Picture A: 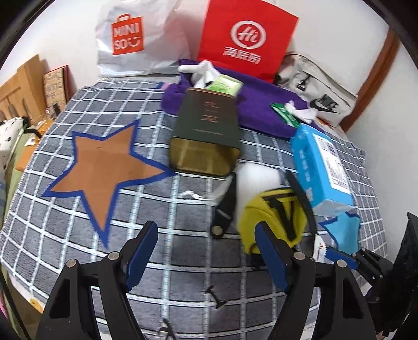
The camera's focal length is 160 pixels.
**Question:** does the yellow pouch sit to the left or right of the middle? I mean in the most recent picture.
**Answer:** right

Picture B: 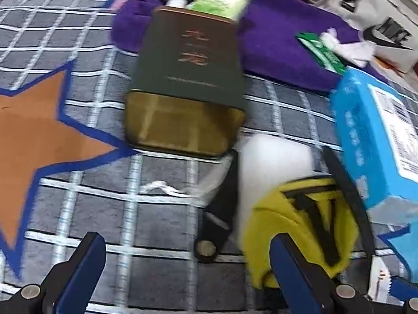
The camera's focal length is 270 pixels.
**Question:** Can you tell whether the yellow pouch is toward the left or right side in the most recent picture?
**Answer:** right

